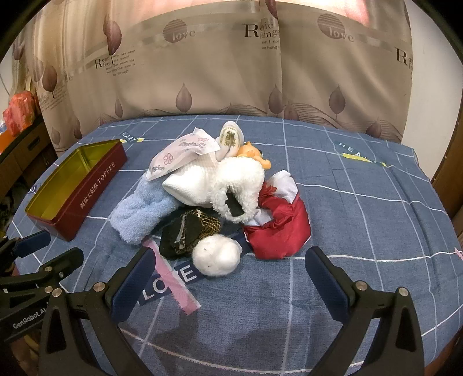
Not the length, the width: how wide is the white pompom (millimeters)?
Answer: Close to 43 millimetres.
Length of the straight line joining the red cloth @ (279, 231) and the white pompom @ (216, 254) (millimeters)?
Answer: Just about 66 millimetres.
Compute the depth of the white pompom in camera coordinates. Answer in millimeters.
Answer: Close to 150 millimetres.
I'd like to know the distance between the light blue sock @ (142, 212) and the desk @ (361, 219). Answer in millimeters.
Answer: ~297 millimetres
